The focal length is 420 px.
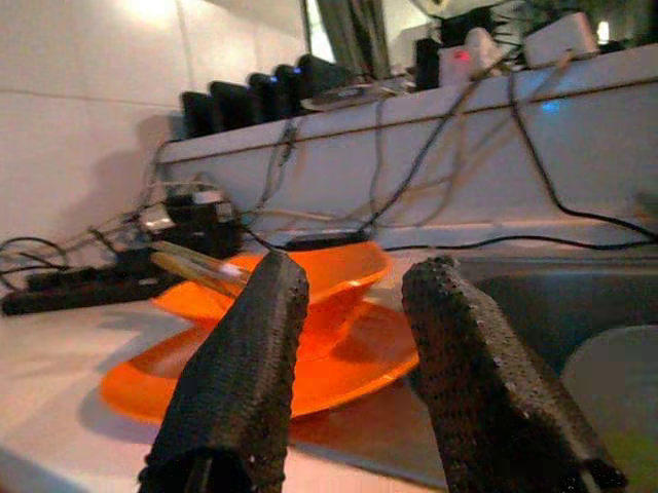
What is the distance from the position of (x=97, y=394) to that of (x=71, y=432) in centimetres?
4.1

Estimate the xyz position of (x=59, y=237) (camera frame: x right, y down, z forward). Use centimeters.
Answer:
(-48.4, -0.6, 73.9)

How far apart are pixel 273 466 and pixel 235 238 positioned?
746mm

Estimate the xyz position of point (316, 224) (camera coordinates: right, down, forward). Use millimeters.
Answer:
(-22, -30, 745)

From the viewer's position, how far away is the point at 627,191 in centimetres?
52.2

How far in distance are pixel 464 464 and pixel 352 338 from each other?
0.268 meters

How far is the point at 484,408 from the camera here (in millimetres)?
64

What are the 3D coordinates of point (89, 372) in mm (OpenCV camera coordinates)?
(-195, 107, 336)

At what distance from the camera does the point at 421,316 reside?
0.309ft

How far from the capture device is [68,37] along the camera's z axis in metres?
0.761

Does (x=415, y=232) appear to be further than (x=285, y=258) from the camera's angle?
Yes

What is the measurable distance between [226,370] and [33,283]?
0.685 metres

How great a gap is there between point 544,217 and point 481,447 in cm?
58.2

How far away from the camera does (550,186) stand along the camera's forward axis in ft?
1.839

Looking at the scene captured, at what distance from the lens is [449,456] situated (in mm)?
75

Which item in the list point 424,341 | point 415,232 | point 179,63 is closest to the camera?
point 424,341

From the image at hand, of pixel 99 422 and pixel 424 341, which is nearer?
pixel 424 341

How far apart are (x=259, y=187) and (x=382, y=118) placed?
0.289 meters

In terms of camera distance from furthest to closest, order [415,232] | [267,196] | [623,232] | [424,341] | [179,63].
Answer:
[179,63] > [267,196] > [415,232] > [623,232] > [424,341]

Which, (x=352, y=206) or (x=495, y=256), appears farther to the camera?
(x=352, y=206)

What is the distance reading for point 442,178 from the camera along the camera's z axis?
621 millimetres

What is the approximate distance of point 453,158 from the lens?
0.603 m

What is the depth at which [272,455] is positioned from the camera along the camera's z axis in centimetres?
6.4
